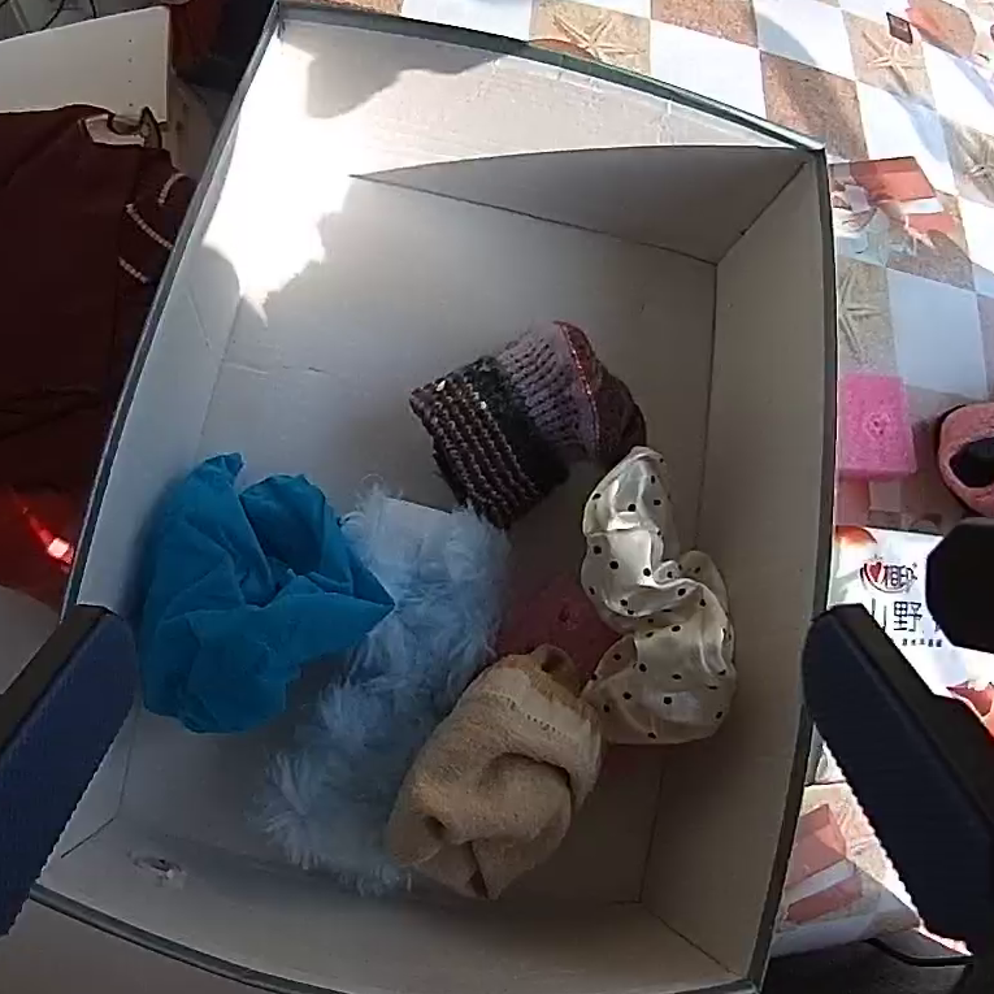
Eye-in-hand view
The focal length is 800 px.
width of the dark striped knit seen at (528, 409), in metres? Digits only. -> 0.068
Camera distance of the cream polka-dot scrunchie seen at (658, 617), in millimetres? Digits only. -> 235
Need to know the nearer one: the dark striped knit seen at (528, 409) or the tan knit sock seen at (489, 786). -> tan knit sock
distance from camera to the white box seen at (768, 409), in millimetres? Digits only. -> 275
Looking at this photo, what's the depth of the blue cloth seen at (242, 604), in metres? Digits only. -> 0.210
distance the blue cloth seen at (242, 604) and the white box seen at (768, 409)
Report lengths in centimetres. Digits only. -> 19.0
